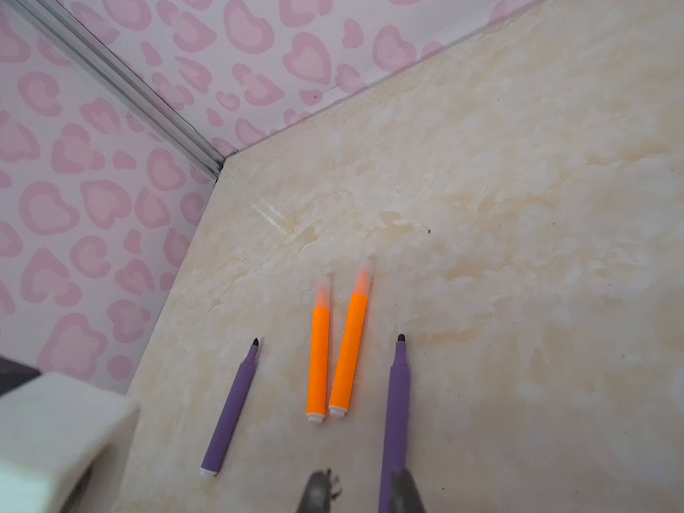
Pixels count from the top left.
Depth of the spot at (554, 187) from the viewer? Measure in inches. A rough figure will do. ~12 in
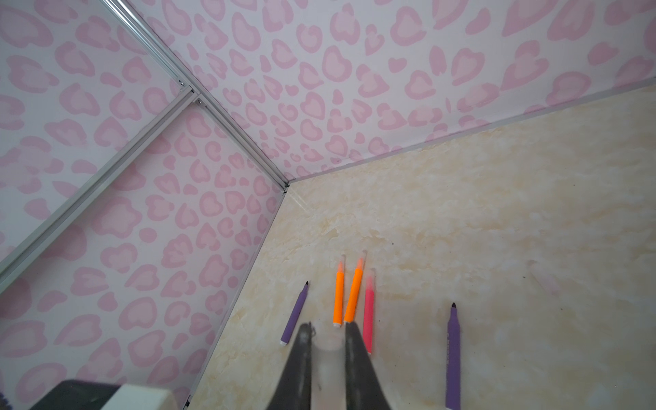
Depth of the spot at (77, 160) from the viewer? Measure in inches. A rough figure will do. ~19 in
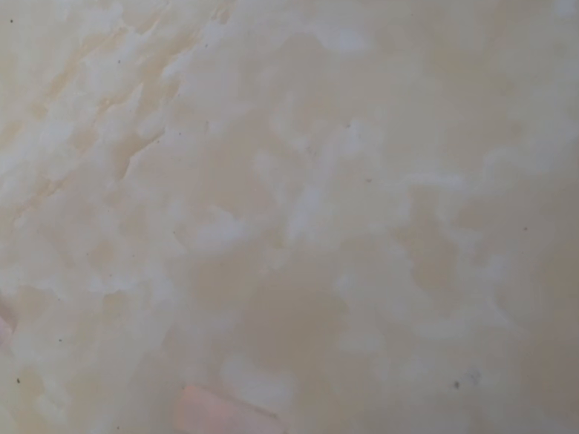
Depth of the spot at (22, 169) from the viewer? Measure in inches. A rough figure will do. ~8 in
